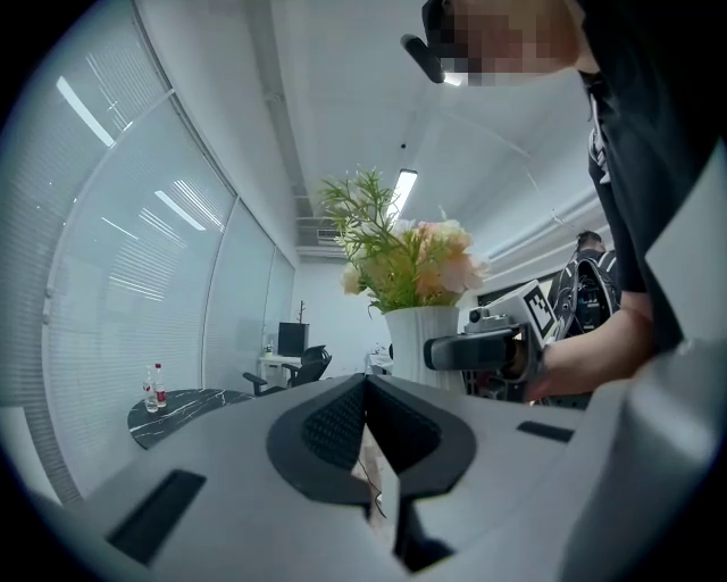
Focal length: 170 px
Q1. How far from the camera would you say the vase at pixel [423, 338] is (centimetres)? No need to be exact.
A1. 14 cm

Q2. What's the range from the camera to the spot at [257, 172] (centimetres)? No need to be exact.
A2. 157 cm

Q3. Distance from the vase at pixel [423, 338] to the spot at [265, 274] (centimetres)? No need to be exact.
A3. 247 cm

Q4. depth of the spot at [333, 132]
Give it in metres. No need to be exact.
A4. 1.68 m

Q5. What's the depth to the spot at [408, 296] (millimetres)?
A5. 138 mm

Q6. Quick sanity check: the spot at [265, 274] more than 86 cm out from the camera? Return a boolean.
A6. true

